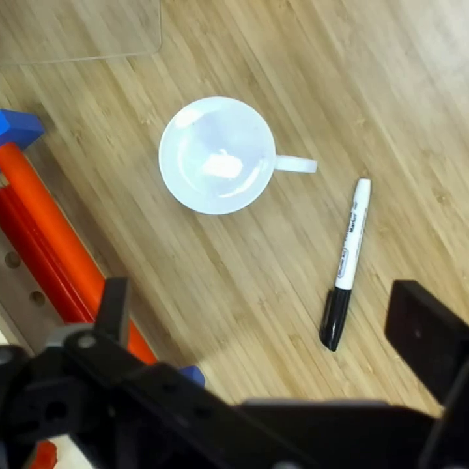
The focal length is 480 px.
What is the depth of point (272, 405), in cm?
9.5
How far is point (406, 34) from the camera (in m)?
0.345
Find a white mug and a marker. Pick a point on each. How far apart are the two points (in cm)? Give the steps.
White mug: pixel (212, 157), depth ~ 30.3 cm
Marker: pixel (353, 244), depth ~ 36.7 cm
Offset in the image plane ~ 12.7 cm
Depth offset = 36.7 - 30.3 = 6.4 cm
Total distance = sqrt(offset in the image plane**2 + depth offset**2) = sqrt(12.7**2 + 6.4**2) = 14.2 cm
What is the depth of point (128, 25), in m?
0.369
